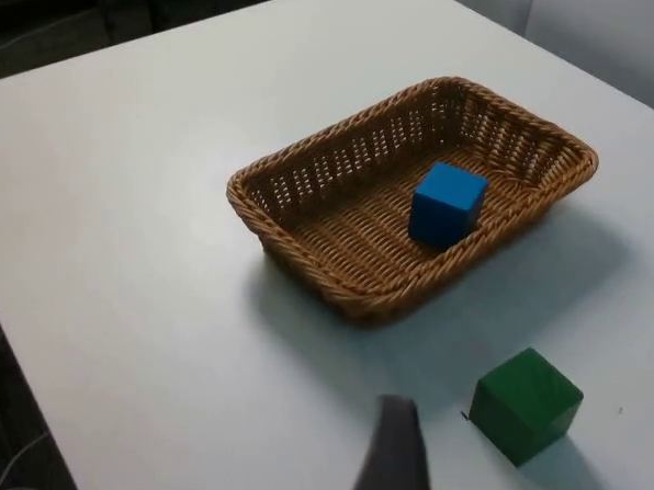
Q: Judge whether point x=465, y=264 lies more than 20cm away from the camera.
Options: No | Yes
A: Yes
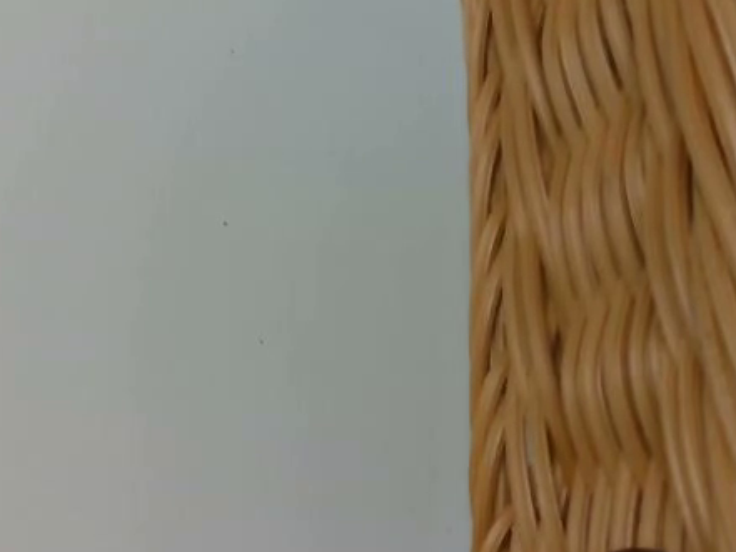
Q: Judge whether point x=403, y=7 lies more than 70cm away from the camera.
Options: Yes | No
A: No
